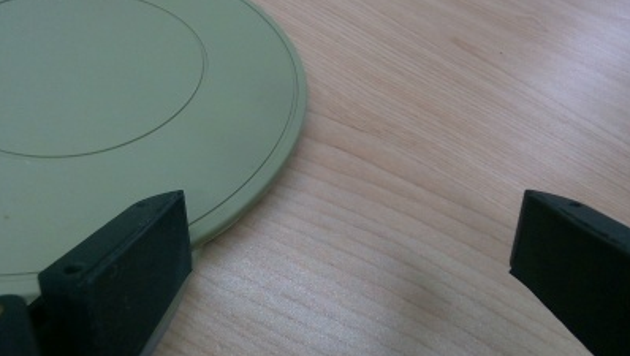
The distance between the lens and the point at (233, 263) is 11.1 cm.
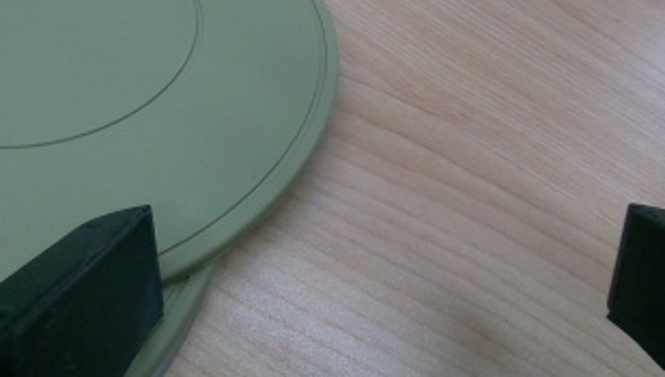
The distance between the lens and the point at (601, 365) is 12.0 cm.
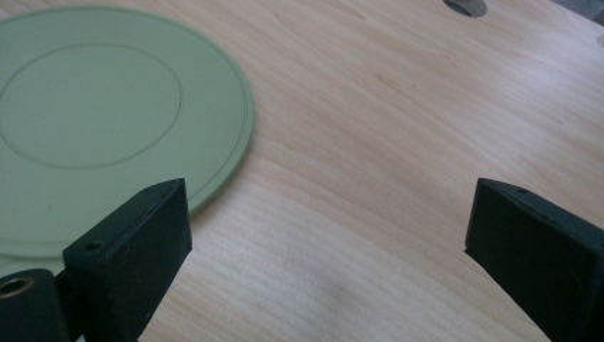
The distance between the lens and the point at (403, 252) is 16.5 cm.
